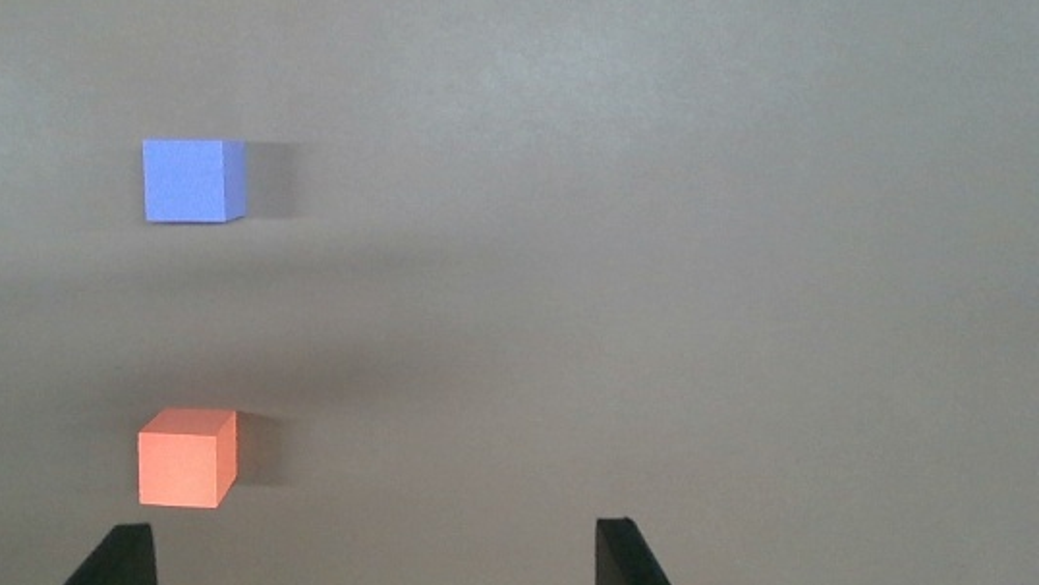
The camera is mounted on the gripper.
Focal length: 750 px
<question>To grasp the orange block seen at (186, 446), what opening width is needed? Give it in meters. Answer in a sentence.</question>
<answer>Measured across, the orange block seen at (186, 446) comes to 0.076 m.</answer>
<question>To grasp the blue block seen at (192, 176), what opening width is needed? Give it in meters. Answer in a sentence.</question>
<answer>Measured across, the blue block seen at (192, 176) comes to 0.073 m.</answer>
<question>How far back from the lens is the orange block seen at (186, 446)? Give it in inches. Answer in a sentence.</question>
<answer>From the viewpoint of this photo, the orange block seen at (186, 446) is 22.9 in away.</answer>
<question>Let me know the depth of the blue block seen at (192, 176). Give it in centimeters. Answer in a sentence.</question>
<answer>The camera sees the blue block seen at (192, 176) at a depth of 54.8 cm.</answer>
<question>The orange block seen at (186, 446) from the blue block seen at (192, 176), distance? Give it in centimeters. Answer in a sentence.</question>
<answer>The distance from the orange block seen at (186, 446) to the blue block seen at (192, 176) is 21.1 cm.</answer>
